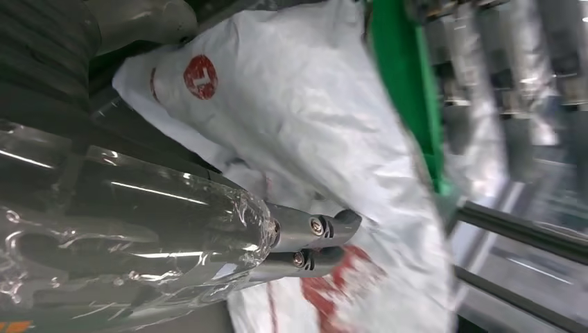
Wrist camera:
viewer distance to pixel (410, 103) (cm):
35.0
